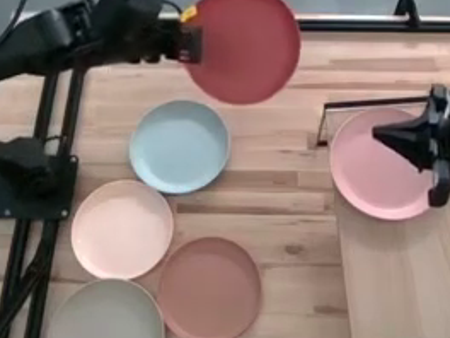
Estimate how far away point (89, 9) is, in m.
0.721
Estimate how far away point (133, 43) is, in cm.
77.6
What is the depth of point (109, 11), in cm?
70.1
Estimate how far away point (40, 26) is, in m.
0.691
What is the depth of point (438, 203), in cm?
66.4
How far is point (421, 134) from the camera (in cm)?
70.1
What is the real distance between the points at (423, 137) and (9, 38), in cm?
54.2
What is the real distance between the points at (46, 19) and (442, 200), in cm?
54.5
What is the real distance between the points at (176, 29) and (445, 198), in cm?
44.0
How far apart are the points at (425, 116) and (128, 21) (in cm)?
40.9
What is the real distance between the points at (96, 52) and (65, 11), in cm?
7.3
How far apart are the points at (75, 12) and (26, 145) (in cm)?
29.1
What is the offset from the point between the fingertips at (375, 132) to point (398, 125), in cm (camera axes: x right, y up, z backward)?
2.9, 0.9, 0.4
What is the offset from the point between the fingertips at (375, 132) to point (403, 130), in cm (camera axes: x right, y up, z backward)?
3.5, 0.2, 0.4
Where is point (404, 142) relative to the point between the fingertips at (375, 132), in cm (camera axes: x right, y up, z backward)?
3.6, -1.3, 1.3
